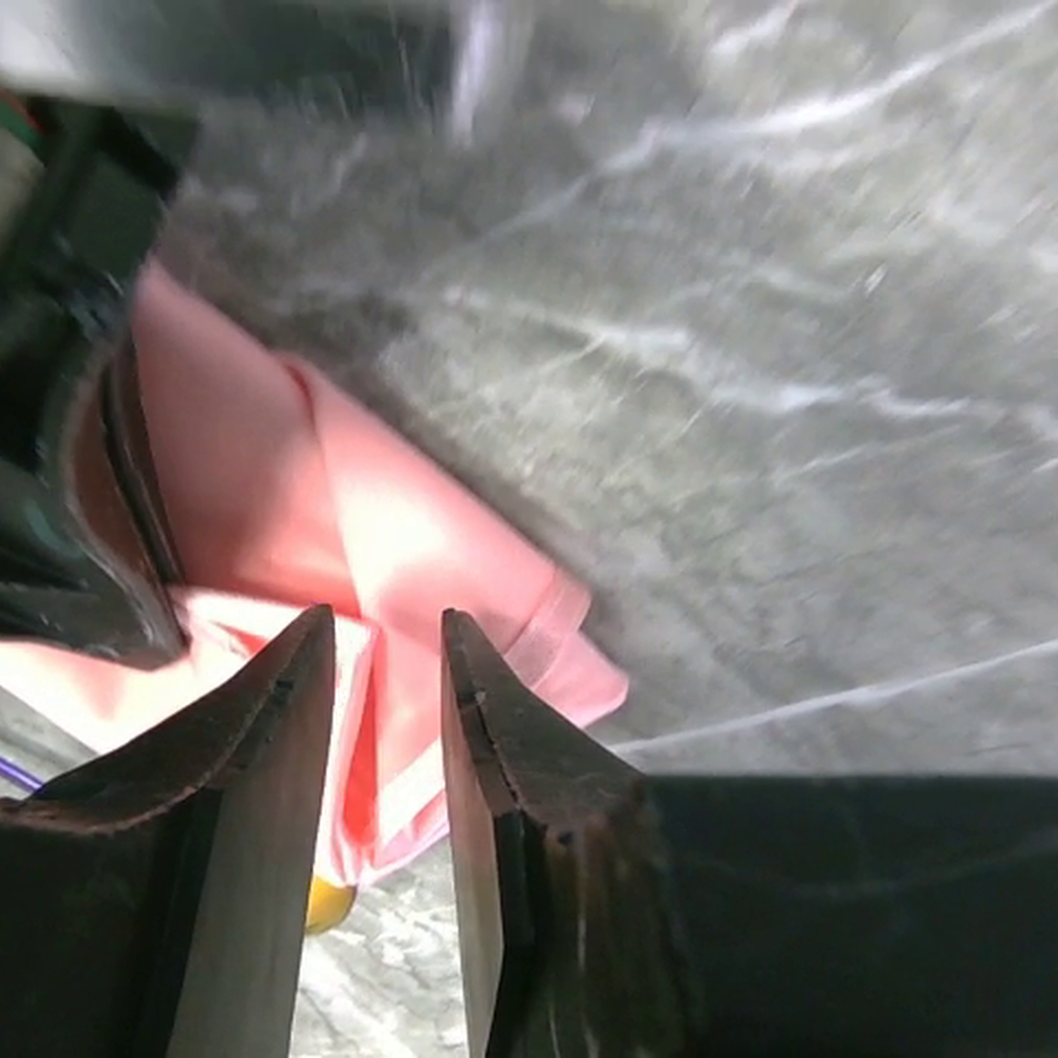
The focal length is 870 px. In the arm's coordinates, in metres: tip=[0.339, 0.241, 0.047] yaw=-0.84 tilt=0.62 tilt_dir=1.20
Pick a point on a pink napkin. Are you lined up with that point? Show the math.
Pink napkin: at (300, 505)
Where the gripper would land, going straight down: (416, 589)
Error right in the image: about -0.026 m
Error up in the image: about 0.013 m
Image right, in the arm's axes = (cos(yaw), sin(yaw)) = (cos(-0.84), sin(-0.84)) = (0.667, -0.745)
Image up, in the arm's axes = (-sin(yaw), cos(yaw)) = (0.745, 0.667)
Move = error right * image right + error up * image up = -0.026 * (0.667, -0.745) + 0.013 * (0.745, 0.667) = (-0.008, 0.028) m
New position = tip + move = (0.339, 0.241) + (-0.008, 0.028) = (0.331, 0.269) m
Distance to move = sqrt((-0.008)^2 + 0.028^2) = 0.029 m
Lined up (within 0.02 m)? 0.029 >= 0.02, so no
